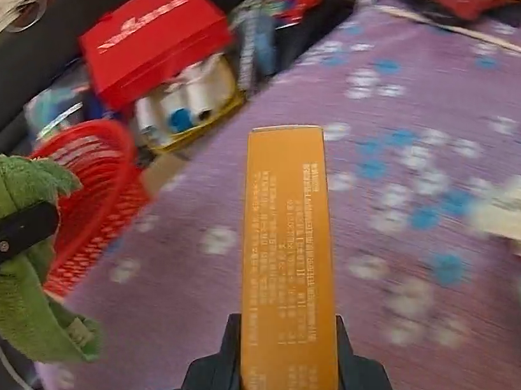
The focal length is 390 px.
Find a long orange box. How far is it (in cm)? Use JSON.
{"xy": [288, 269], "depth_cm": 10.1}
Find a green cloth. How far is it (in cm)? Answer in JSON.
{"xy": [27, 306], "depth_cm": 15.9}
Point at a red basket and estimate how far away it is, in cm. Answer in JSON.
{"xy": [91, 199], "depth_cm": 43.9}
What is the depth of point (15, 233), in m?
0.153
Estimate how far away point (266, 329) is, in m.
0.095
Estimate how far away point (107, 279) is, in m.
0.302
